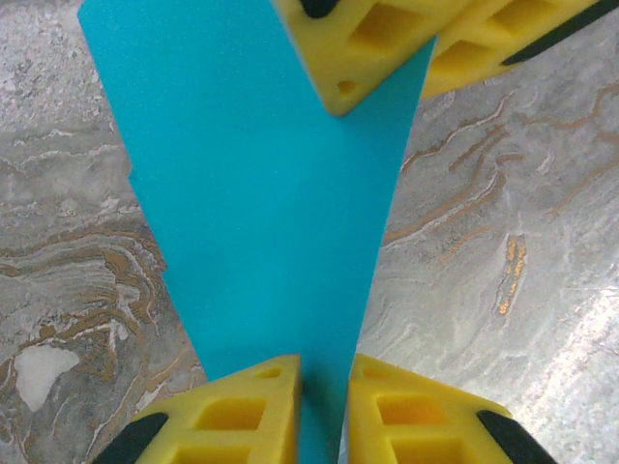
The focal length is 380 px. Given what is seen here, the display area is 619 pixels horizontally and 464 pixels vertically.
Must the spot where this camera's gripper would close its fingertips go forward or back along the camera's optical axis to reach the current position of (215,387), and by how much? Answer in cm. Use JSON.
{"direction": "back", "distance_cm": 2.0}

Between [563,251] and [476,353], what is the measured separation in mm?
40

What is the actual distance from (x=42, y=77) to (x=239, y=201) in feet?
0.310

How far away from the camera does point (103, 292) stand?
0.122 meters

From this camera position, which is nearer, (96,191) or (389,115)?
(389,115)

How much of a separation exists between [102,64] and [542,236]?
16.0cm

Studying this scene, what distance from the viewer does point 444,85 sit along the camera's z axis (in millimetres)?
75

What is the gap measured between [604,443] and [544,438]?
0.050ft

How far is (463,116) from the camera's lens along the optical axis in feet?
0.396

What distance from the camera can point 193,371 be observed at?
0.115 meters

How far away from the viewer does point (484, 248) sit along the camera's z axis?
0.371ft

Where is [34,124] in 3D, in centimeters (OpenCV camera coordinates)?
(-10.1, -3.9, 13.6)

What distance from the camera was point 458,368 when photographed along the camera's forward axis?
10.8 cm

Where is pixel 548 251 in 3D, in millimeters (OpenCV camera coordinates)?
(69, 6, 111)

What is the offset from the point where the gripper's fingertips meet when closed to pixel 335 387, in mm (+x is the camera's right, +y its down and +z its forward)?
(4, 1, -5)

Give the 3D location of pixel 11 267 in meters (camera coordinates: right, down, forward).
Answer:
(-0.103, 0.012, 0.127)

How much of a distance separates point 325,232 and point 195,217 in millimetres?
44

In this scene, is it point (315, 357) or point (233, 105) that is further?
point (233, 105)

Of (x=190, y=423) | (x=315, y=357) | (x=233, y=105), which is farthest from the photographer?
(x=233, y=105)

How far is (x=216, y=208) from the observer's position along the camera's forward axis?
0.387ft

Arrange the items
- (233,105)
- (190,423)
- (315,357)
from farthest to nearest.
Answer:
(233,105)
(315,357)
(190,423)

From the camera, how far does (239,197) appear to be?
11.6 cm

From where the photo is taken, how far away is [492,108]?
0.120 metres

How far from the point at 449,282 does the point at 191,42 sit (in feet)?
0.372

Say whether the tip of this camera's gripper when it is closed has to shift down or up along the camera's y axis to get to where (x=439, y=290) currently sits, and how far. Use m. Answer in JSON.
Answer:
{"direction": "up", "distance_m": 0.018}

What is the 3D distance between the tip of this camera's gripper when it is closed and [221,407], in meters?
0.029

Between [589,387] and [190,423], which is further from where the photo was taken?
[589,387]
